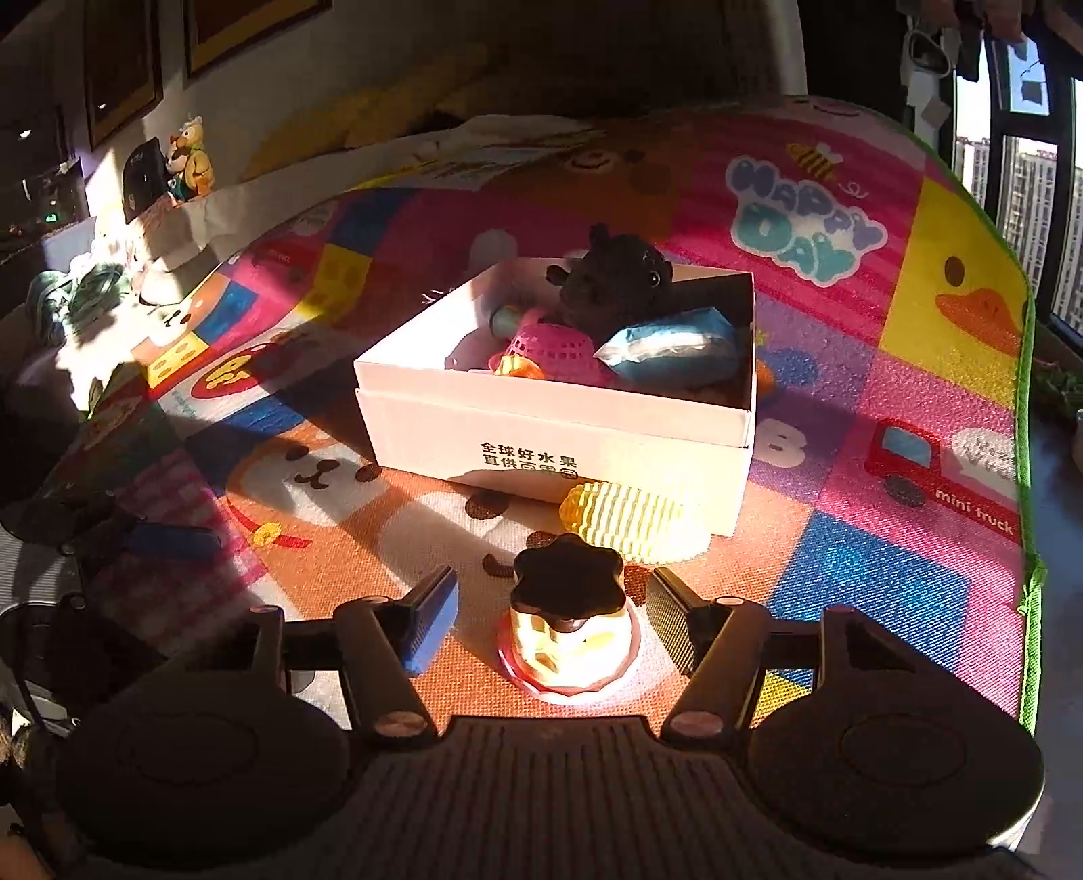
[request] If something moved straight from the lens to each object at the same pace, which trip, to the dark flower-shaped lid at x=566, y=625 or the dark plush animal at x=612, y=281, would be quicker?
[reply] the dark flower-shaped lid
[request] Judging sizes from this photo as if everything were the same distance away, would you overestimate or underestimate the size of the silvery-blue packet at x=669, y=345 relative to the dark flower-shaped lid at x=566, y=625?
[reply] underestimate
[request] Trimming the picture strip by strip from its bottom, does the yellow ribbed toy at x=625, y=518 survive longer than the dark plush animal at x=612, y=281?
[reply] no
